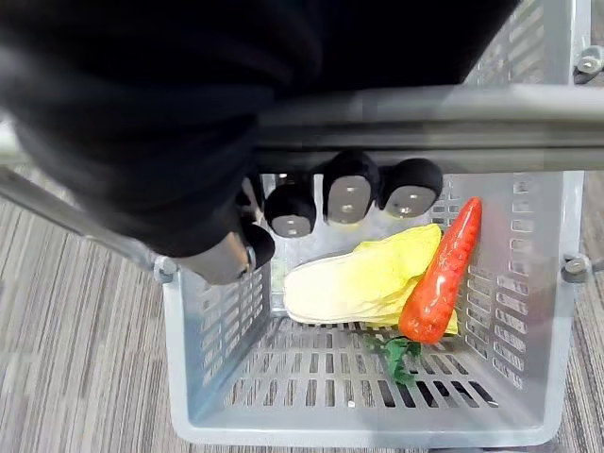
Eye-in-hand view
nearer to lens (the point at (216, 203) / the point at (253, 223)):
The point at (216, 203)
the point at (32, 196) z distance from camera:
9.7 cm
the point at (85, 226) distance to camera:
11.3 cm
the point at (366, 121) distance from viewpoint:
7.6 cm
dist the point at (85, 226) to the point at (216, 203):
8.0 cm
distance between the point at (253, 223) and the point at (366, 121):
5.0 cm
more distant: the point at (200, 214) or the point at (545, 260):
The point at (545, 260)
